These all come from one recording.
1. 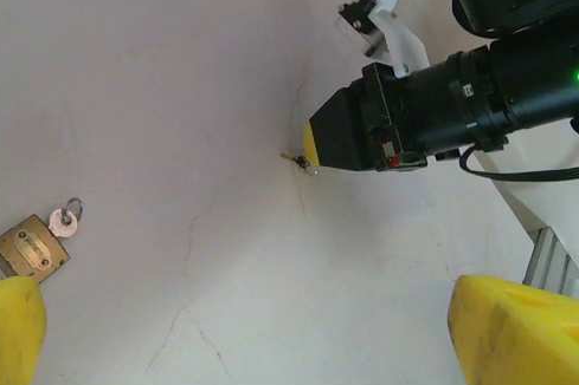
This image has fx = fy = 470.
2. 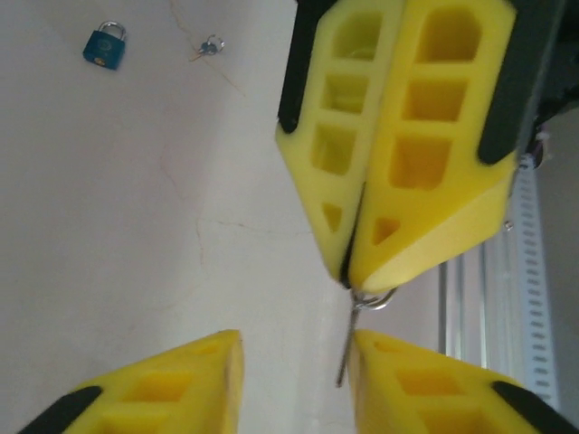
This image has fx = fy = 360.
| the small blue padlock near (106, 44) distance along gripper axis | 24 cm. |
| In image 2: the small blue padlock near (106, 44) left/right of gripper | Left. |
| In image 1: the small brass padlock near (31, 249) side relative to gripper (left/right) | Left. |
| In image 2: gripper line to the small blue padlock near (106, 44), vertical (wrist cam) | Up: 7 cm. |
